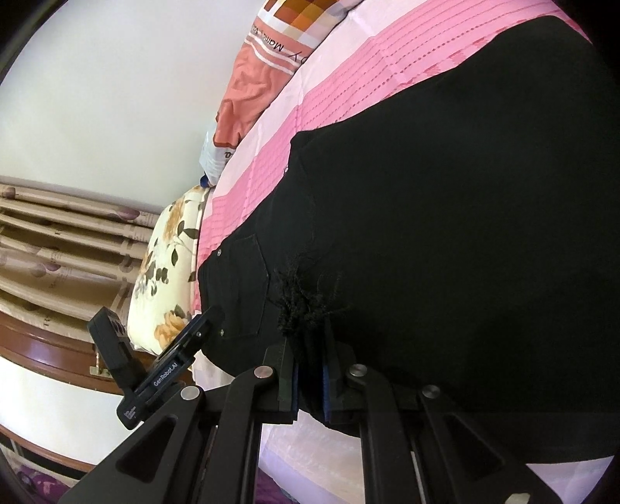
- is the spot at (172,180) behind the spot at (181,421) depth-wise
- Yes.
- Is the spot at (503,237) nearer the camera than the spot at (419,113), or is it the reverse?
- The spot at (503,237).
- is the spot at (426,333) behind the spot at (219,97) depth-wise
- No.
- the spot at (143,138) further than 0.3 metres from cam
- Yes.
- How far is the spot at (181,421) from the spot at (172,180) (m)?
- About 1.09 metres.
